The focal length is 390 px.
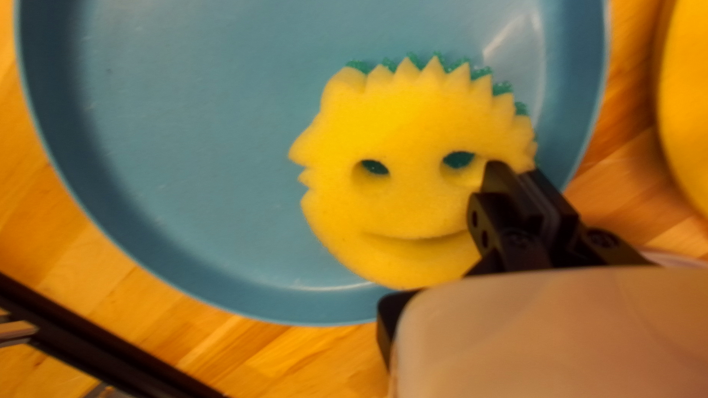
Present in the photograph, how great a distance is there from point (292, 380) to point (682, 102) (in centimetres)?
30.2

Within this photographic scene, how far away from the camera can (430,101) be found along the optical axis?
0.140 m

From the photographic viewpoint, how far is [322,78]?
18.8 cm

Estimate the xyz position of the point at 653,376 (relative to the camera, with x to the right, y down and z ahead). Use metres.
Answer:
(0.046, 0.027, 0.059)

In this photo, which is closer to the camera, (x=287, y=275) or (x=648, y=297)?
(x=648, y=297)

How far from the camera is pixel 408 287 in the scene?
0.181 metres

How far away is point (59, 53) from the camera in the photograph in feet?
0.568

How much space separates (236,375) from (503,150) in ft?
0.856

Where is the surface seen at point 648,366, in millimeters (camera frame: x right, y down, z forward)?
(46, 26, 61)

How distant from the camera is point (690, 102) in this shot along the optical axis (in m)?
0.193

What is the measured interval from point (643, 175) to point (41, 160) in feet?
1.080

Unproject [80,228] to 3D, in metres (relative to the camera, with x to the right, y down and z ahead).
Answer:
(-0.160, 0.018, 0.232)

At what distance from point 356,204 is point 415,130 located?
0.040m

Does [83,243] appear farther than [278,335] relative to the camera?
No

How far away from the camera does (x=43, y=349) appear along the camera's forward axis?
25.3 cm

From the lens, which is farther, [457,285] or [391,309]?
[391,309]

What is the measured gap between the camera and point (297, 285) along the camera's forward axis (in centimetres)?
24.7

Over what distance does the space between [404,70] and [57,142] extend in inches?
6.44

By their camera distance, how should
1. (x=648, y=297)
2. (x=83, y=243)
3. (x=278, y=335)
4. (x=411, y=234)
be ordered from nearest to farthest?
1. (x=648, y=297)
2. (x=411, y=234)
3. (x=83, y=243)
4. (x=278, y=335)

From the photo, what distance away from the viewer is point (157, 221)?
0.224 metres

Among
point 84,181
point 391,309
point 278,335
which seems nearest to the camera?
point 391,309

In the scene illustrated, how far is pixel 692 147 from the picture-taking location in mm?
203

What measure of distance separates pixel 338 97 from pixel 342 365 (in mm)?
223
